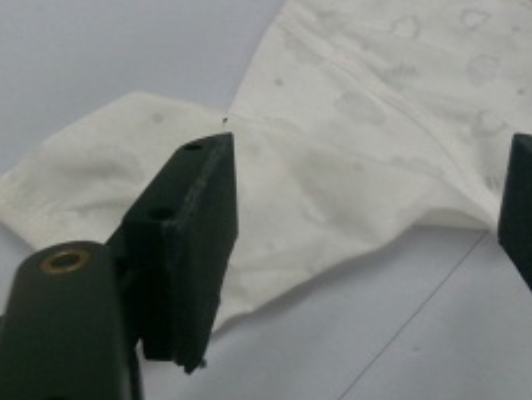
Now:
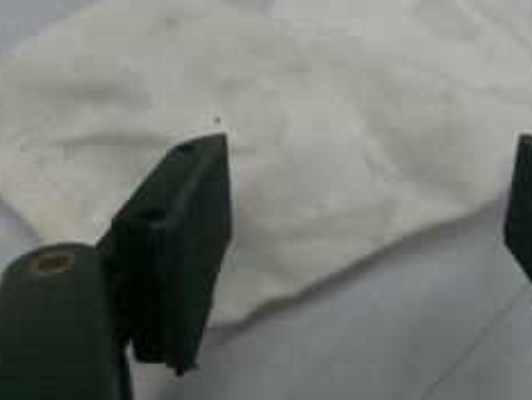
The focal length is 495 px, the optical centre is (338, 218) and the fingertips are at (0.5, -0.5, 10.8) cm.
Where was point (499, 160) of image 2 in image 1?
[396, 210]
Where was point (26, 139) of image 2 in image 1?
[51, 206]
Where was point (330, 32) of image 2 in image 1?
[275, 123]
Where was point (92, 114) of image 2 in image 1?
[100, 186]
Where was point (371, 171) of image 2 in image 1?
[306, 221]
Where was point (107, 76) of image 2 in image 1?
[112, 158]
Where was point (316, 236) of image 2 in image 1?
[267, 269]
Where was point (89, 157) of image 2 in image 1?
[98, 217]
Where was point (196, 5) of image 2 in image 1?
[177, 106]
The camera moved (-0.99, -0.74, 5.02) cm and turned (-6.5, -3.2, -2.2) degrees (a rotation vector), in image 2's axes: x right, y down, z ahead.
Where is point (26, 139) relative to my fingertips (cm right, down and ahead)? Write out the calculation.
Same point in image 1: (51, 206)
Lens distortion: small
Corrected for the turn = (51, 206) rotated by (6.5, 3.2, 2.2) degrees = (86, 140)
Parallax in x = 86 - 26 = 60 px
Pixels from centre = 86 - 338 = -252 px
Depth = (focal length * move right - pixels from centre * move ahead) / parallax = (495 * (-0.99) - (-252) * 5.02) / 60 = (-490.05 - (-1265.04)) / 60 = 774.99 / 60 = 12.9 cm
Right of the camera = (x - centre x) * depth / focal length = (26 - 338) * 12.9 / 495 = -8.1 cm
Down from the camera = (y - centre y) * depth / focal length = (139 - 218) * 12.9 / 495 = -2.1 cm
From the fingertips = (right, down, depth) - fingertips = (-8.1, -2.1, 12.9) - (0.5, -0.5, 10.8) = (-8.6, -1.6, 2.1) cm
Between the fingers? no
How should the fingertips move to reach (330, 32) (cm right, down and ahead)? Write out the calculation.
Same point in image 1: (275, 123)
Lens distortion: small
Corrected for the turn = (275, 123) rotated by (6.5, 3.2, 2.2) degrees = (306, 62)
Parallax in y = 62 - 32 = 30 px
Pixels from centre = 62 - 218 = -156 px
Depth = (focal length * move down - pixels from centre * move ahead) / parallax = (495 * (-0.74) - (-156) * 5.02) / 30 = (-366.3 - (-783.12)) / 30 = 416.82 / 30 = 13.9 cm
Right of the camera = (x - centre x) * depth / focal length = (330 - 338) * 13.9 / 495 = -0.2 cm
Down from the camera = (y - centre y) * depth / focal length = (32 - 218) * 13.9 / 495 = -5.2 cm
From the fingertips = (right, down, depth) - fingertips = (-0.2, -5.2, 13.9) - (0.5, -0.5, 10.8) = (-0.7, -4.7, 3.1) cm
Between the fingers? no
